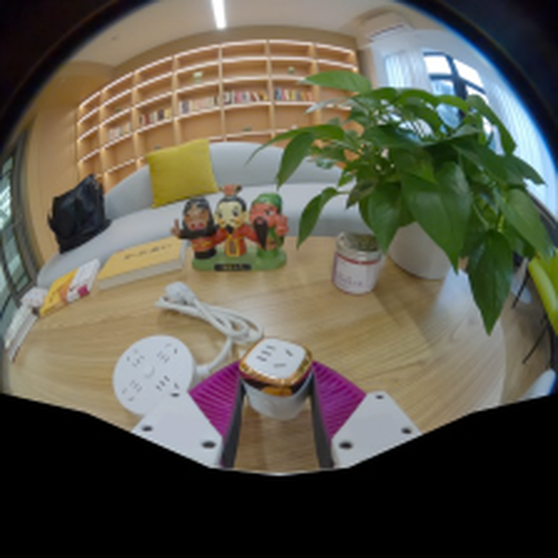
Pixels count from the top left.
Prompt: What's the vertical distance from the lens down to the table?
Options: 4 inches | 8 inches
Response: 8 inches

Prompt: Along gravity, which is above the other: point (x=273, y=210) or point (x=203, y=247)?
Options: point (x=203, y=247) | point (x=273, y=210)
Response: point (x=273, y=210)

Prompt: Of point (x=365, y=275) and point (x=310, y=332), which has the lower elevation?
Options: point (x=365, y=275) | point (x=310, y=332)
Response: point (x=310, y=332)

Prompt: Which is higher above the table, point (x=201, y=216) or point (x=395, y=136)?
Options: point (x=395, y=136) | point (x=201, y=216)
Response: point (x=395, y=136)

